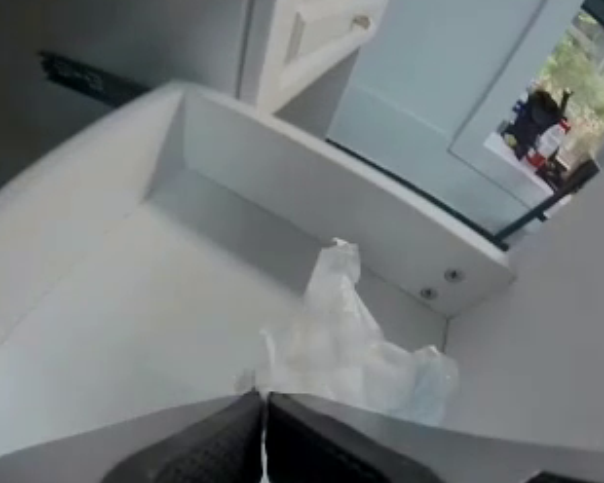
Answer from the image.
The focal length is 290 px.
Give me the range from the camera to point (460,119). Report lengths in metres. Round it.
0.89m
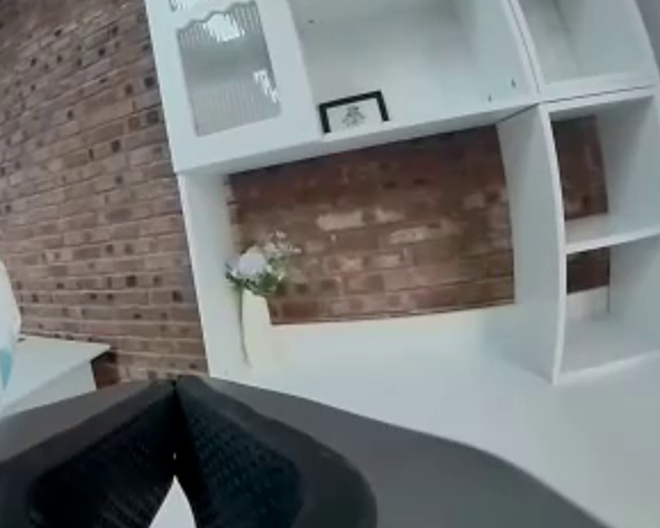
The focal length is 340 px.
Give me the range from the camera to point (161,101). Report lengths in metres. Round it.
0.87m
